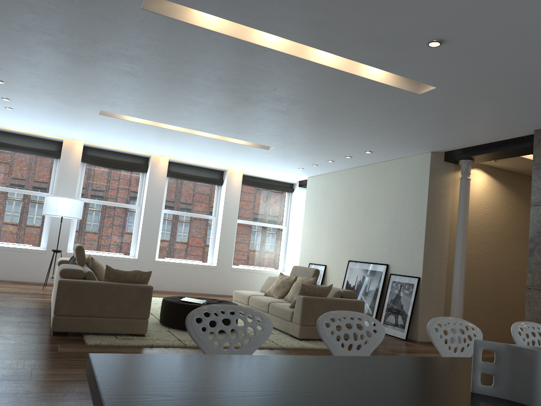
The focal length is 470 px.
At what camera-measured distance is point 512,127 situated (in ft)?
19.4

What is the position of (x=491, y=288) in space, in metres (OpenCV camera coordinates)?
(3.73, 1.44, 7.93)

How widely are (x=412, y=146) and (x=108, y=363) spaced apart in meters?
6.67

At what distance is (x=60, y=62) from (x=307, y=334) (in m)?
4.48

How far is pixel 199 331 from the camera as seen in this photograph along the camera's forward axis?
2.09m

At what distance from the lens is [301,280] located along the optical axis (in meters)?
7.29

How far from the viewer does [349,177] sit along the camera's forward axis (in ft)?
31.3

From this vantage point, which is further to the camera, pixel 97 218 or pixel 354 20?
pixel 97 218

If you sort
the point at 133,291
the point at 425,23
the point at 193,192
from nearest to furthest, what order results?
the point at 425,23 < the point at 133,291 < the point at 193,192

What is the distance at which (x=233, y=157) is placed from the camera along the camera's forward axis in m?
9.73

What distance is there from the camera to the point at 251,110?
6.39 metres

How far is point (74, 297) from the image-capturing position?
4.99 metres

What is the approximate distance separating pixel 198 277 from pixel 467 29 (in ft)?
27.9

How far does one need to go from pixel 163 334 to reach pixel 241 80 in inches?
121

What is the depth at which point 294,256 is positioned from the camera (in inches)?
472

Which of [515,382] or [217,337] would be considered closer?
[515,382]

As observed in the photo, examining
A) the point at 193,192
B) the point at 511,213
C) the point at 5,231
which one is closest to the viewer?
the point at 511,213

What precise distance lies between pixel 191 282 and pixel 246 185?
9.15 ft

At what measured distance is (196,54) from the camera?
4.72 m

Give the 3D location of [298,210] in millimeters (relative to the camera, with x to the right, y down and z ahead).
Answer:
(731, 198, 12124)

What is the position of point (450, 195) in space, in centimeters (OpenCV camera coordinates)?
(294, -12, 765)

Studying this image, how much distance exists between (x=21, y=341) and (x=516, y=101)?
562 centimetres

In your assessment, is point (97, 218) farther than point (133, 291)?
Yes
